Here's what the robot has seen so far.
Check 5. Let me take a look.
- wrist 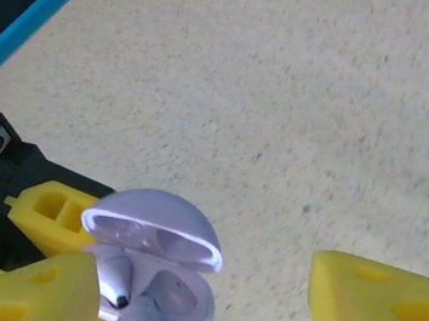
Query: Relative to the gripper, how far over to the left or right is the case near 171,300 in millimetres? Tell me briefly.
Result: Approximately 9 mm to the left.
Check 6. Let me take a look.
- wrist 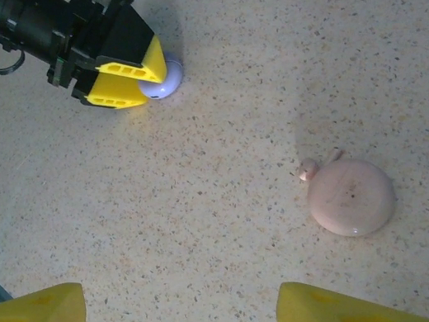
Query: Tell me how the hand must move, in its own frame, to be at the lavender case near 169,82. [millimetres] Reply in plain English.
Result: 8 mm to the left, 16 mm up and 258 mm forward, relative to the hand.
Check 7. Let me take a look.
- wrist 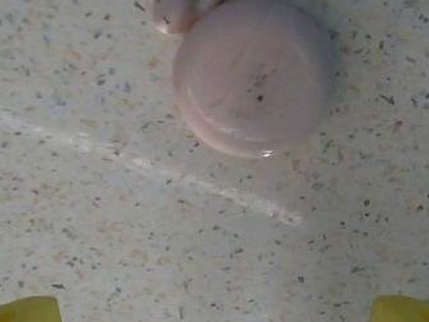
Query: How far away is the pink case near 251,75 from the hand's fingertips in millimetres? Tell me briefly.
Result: About 74 mm from the pink case near 251,75.
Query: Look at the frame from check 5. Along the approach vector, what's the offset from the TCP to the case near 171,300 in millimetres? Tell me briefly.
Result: 35 mm forward.
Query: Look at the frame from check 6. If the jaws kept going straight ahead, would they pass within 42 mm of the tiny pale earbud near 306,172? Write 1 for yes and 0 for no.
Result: 0
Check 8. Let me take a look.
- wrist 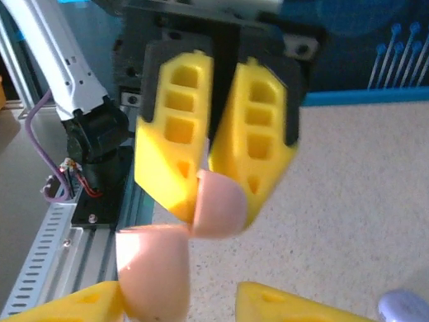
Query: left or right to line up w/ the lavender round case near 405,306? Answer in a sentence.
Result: I'd say right.
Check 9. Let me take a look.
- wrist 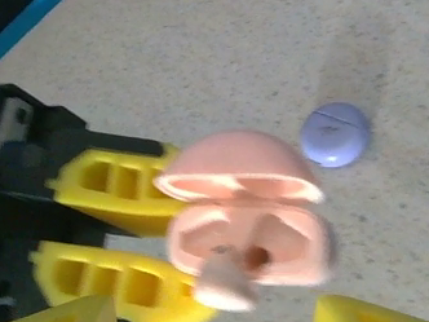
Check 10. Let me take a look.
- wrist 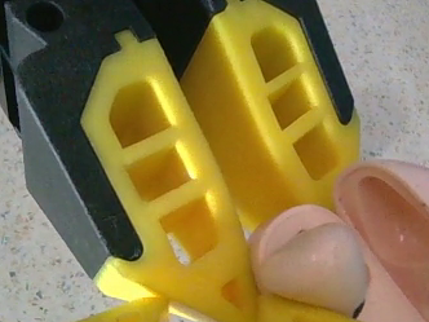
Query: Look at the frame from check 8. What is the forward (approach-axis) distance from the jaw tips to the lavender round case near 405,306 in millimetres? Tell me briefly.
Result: About 176 mm, forward only.
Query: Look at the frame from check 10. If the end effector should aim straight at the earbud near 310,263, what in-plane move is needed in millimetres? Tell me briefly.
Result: Roughly 16 mm to the right and 16 mm up.
